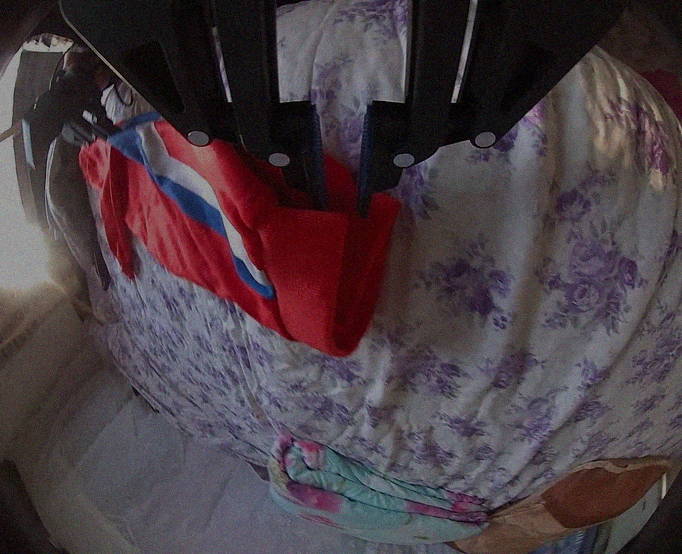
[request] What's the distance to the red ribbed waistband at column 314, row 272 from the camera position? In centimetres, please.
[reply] Approx. 11.5cm.
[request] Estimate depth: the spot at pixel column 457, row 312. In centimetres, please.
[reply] Approx. 15.6cm.
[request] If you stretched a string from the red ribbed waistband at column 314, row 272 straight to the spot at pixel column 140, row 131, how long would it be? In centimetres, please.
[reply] Approx. 25.3cm.
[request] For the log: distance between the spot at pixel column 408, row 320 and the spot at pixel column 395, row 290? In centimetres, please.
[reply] Approx. 2.5cm.
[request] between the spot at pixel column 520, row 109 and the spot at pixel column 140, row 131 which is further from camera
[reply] The spot at pixel column 140, row 131.
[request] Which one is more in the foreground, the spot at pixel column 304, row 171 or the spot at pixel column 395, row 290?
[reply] The spot at pixel column 304, row 171.
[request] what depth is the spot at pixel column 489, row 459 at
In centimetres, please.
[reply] Approx. 22.6cm.
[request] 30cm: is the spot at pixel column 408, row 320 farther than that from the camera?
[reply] No.
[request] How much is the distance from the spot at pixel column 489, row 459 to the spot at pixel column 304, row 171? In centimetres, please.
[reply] Approx. 35.9cm.
